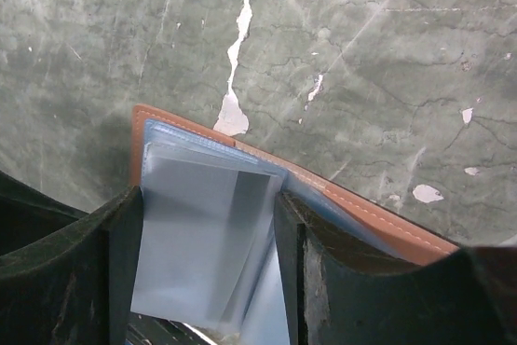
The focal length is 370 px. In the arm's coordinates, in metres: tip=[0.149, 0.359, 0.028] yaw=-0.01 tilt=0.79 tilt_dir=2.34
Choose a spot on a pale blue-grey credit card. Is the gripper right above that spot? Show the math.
Pale blue-grey credit card: at (200, 238)
Spot straight below the gripper: (219, 191)
Offset right in the picture ≈ -0.007 m
Offset up in the picture ≈ -0.024 m
Picture right, in the arm's axes = (cos(yaw), sin(yaw)) = (cos(-0.01), sin(-0.01)) = (1.000, -0.010)
Picture up, in the arm's axes = (-sin(yaw), cos(yaw)) = (0.010, 1.000)
Move = offset right × picture right + offset up × picture up = -0.007 × (1.000, -0.010) + (-0.024) × (0.010, 1.000) = (-0.007, -0.024) m
Goal = tip + move = (0.149, 0.359) + (-0.007, -0.024) = (0.142, 0.335) m
Distance to move = √((-0.007)² + (-0.024)²) = 0.025 m
Lined up (within 0.02 m)? 0.025 ≥ 0.02, so no
